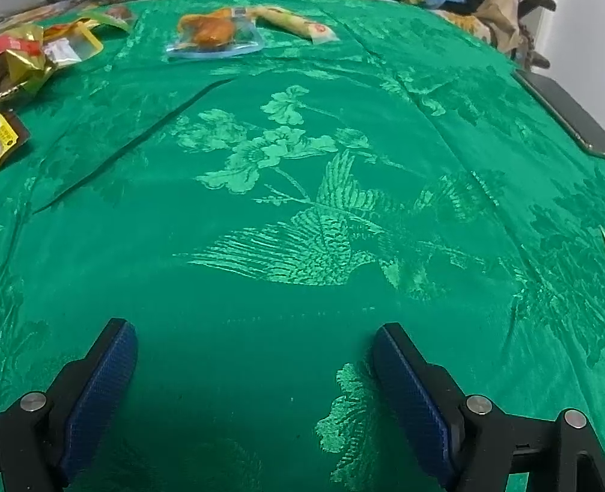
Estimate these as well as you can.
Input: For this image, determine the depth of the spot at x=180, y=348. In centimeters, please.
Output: about 11.7 centimeters
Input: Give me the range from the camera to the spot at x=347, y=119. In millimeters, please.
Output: about 227 millimeters
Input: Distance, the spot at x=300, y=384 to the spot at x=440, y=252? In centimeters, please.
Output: about 8.7 centimeters
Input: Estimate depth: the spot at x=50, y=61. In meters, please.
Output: about 0.207 meters
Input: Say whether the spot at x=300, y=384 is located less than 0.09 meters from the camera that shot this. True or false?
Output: false
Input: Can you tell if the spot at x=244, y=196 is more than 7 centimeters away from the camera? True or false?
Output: true
